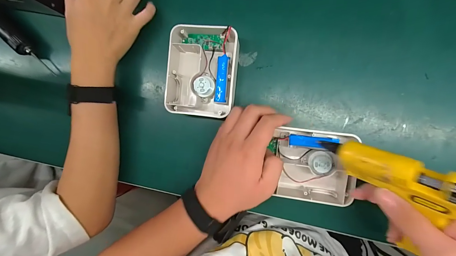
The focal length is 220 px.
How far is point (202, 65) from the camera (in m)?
0.319
